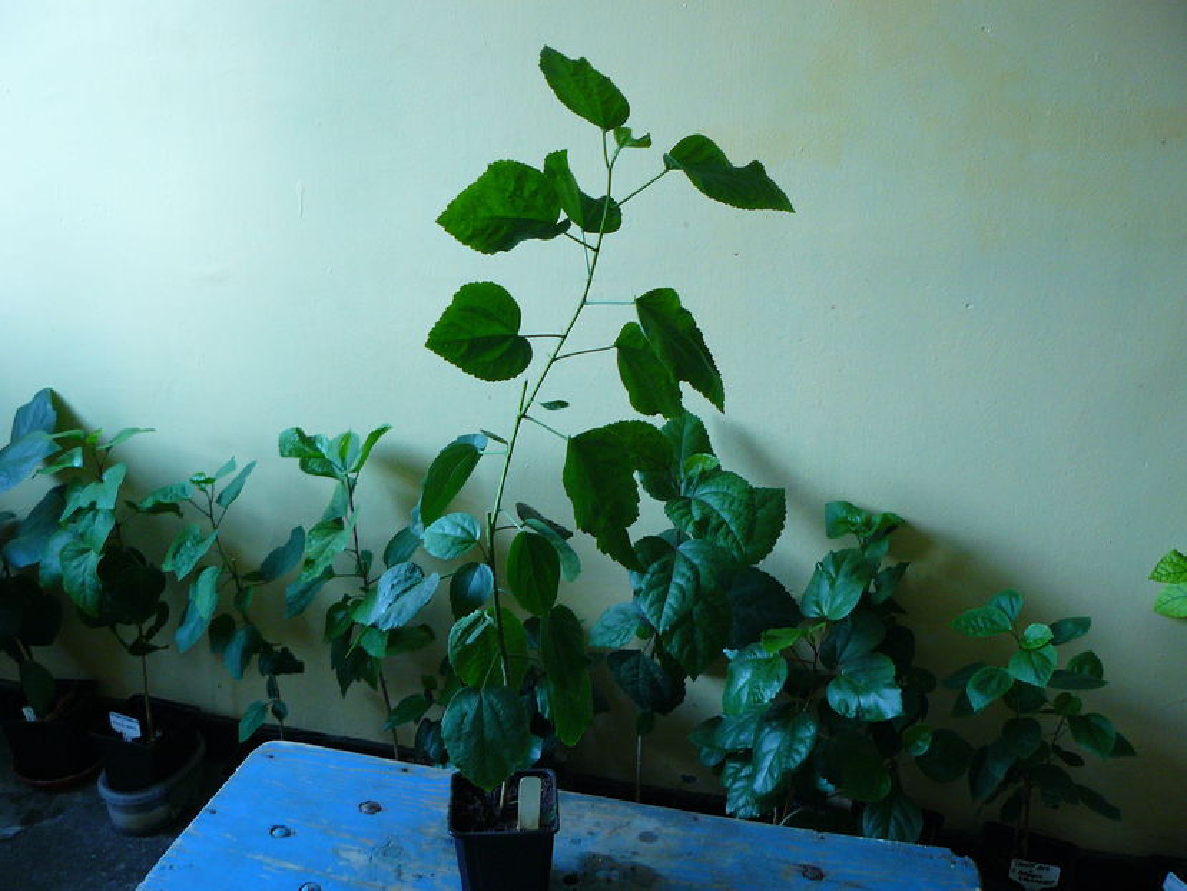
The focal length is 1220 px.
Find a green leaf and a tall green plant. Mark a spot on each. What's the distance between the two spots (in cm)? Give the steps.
Green leaf: at (566, 673), depth ≈ 108.9 cm
Tall green plant: at (589, 454), depth ≈ 102.8 cm
Offset across the image ≈ 19.7 cm
Depth offset = 108.9 - 102.8 = 6.1 cm
Straight-line distance = sqrt(offset across the image^2 + depth offset^2) = sqrt(19.7^2 + 6.1^2) = 20.6 cm
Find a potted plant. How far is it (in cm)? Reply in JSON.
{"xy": [133, 620], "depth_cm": 166.5}
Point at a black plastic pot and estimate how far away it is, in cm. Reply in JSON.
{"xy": [148, 752], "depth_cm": 170.9}
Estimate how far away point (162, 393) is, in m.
1.676
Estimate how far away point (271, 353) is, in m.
1.610
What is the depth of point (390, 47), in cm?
143.3
